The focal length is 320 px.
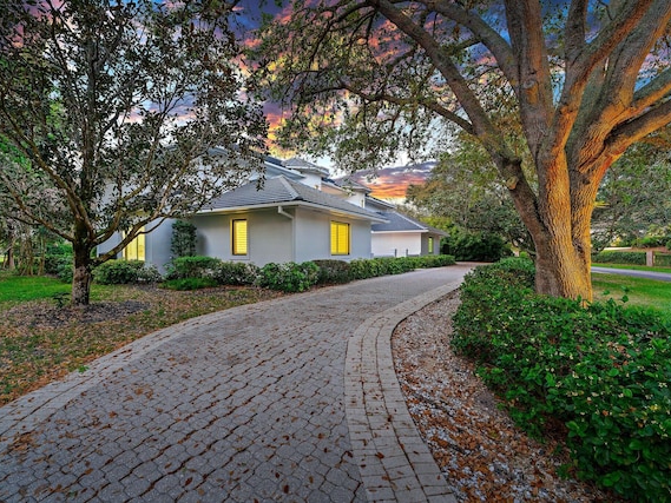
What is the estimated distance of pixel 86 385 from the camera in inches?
143

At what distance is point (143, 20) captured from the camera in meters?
6.38

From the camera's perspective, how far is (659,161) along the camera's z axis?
10.3 m

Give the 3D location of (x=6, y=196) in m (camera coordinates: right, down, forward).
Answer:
(-7.15, -1.20, 6.75)

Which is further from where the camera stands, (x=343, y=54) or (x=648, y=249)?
(x=648, y=249)

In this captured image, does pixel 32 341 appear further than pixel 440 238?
No

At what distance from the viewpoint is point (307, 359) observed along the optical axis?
4.39 metres

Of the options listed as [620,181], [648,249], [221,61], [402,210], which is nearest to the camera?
[221,61]

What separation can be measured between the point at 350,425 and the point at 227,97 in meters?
7.13

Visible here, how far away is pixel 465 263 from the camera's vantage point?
1200 inches

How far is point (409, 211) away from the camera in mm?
46965

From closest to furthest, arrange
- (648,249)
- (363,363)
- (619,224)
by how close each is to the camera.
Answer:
(363,363), (619,224), (648,249)

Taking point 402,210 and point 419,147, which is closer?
point 419,147

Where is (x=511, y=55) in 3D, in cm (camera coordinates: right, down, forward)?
(276, -309, 508)

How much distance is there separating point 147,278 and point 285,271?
6423 mm

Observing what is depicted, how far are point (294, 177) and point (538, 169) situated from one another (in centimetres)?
1696

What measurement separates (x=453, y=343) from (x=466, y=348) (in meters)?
0.31

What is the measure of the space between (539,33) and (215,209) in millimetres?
11306

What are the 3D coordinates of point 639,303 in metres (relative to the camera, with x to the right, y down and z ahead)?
(8.96, 1.53, 9.58)

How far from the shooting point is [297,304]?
8.32 meters

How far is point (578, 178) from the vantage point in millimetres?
5096

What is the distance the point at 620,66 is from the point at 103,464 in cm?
701

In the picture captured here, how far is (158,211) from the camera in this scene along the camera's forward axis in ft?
24.1
